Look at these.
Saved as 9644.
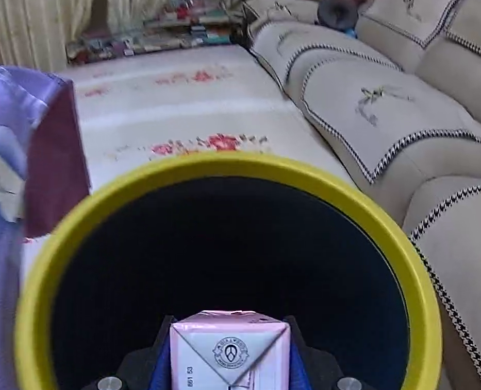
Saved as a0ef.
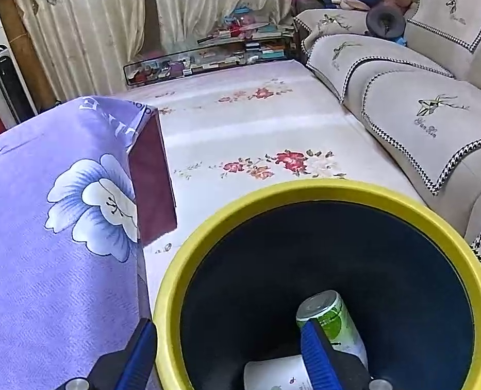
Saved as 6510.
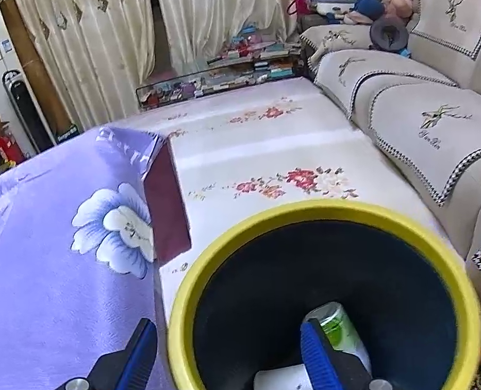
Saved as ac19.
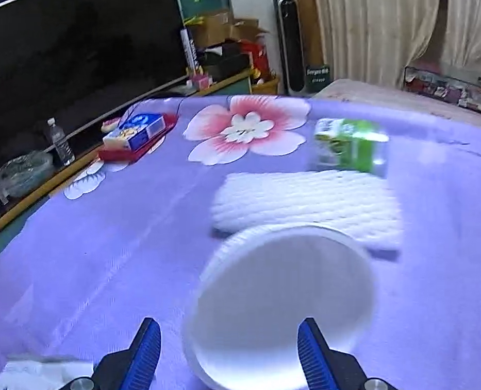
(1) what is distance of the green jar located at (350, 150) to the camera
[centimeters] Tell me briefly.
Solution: 26.9 centimeters, roughly.
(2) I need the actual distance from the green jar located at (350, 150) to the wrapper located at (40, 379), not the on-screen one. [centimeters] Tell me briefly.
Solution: Close to 29.6 centimeters.
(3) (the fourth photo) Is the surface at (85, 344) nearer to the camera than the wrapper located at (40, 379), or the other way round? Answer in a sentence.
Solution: It looks like the wrapper located at (40, 379) is nearer.
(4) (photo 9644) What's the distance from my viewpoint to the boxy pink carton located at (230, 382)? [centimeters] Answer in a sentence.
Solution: Its depth is about 8.3 centimeters.
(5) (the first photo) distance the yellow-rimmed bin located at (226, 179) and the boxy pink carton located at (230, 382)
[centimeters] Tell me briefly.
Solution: Around 16.3 centimeters, point to point.
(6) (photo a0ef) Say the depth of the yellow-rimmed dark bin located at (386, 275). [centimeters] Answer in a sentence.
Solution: It's about 26.8 centimeters away.
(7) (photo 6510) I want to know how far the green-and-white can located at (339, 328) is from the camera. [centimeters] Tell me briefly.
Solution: Around 30.9 centimeters.
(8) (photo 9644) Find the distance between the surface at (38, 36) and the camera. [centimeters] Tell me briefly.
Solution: 197.9 centimeters.
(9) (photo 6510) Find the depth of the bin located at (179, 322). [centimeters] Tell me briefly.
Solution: Roughly 21.3 centimeters.
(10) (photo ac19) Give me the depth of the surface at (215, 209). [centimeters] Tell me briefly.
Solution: Close to 24.8 centimeters.
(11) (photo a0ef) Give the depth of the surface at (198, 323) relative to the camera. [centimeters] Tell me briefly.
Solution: Estimated at 22.4 centimeters.
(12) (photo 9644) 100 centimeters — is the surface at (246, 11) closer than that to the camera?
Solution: No
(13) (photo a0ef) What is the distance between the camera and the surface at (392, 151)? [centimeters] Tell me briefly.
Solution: Approximately 104.1 centimeters.
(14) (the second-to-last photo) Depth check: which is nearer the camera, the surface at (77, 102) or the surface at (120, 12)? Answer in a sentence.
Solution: The surface at (120, 12) is nearer.
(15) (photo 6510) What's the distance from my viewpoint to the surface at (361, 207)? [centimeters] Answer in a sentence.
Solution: It's roughly 27.5 centimeters from the lens.
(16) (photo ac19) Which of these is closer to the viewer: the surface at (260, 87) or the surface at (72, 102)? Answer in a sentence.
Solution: I'd say the surface at (72, 102).
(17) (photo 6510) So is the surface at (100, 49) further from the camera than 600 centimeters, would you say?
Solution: No
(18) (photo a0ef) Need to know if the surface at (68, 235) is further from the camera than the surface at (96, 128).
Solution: No
